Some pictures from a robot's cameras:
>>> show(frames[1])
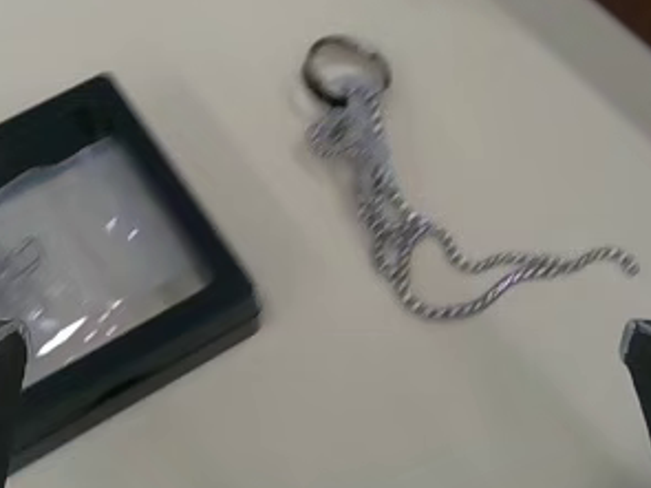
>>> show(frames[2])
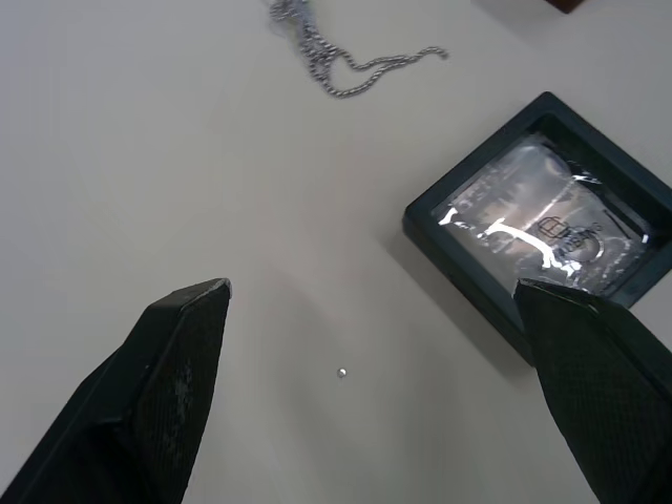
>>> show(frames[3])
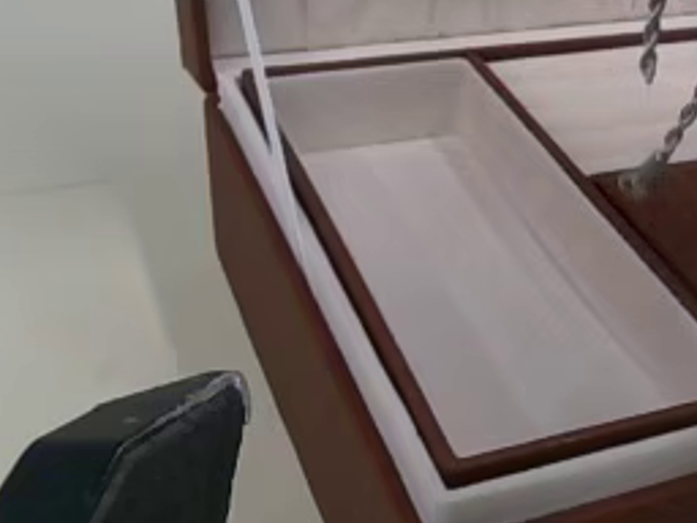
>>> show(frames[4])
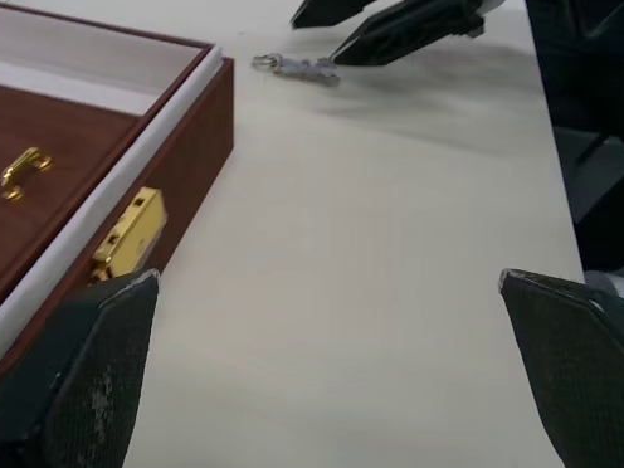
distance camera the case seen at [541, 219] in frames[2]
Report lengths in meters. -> 0.142 metres
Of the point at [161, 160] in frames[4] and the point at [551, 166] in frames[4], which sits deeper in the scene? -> the point at [551, 166] in frames[4]
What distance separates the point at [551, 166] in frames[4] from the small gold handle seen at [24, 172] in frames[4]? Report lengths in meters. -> 0.255 metres
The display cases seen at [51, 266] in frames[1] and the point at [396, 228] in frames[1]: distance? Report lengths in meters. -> 0.080 metres
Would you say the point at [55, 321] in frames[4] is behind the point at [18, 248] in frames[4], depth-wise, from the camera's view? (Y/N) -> N
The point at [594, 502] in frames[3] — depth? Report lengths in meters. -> 0.177 metres
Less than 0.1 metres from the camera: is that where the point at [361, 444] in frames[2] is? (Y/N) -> N
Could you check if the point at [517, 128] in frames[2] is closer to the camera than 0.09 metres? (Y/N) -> N
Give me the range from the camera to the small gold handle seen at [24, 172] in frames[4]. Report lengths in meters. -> 0.147 metres
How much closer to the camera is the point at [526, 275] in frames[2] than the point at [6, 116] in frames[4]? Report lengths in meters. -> 0.029 metres
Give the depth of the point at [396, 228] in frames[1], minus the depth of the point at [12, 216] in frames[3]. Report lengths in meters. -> -0.150 metres
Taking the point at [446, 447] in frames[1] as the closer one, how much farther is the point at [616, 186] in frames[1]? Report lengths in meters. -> 0.032 metres
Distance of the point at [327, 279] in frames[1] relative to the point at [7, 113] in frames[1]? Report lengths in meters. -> 0.097 metres
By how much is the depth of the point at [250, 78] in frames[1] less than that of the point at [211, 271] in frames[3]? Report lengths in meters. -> 0.101 metres
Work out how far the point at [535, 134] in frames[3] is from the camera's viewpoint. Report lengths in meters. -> 0.267 metres
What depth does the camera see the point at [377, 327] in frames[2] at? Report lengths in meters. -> 0.144 metres
